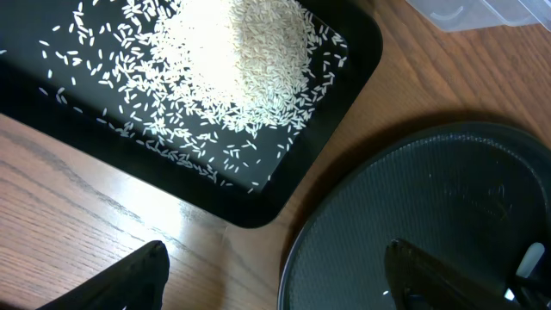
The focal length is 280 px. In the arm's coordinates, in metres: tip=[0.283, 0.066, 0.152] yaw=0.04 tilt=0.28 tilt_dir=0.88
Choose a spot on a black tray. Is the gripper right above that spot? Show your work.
Black tray: at (29, 17)
Going straight down, the gripper lands at: (242, 149)
Gap right in the image ≈ -0.148 m
Gap up in the image ≈ 0.100 m
Image right, in the arm's axes = (cos(yaw), sin(yaw)) = (cos(0.04), sin(0.04)) = (0.999, 0.040)
Image up, in the arm's axes = (-sin(yaw), cos(yaw)) = (-0.040, 0.999)
Move = gap right × image right + gap up × image up = -0.148 × (0.999, 0.040) + 0.100 × (-0.040, 0.999) = (-0.152, 0.094) m
New position = tip + move = (0.283, 0.066) + (-0.152, 0.094) = (0.131, 0.160) m
Distance to move = √((-0.152)² + 0.094²) = 0.179 m
Lined up (within 0.02 m)? 0.179 ≥ 0.02, so no
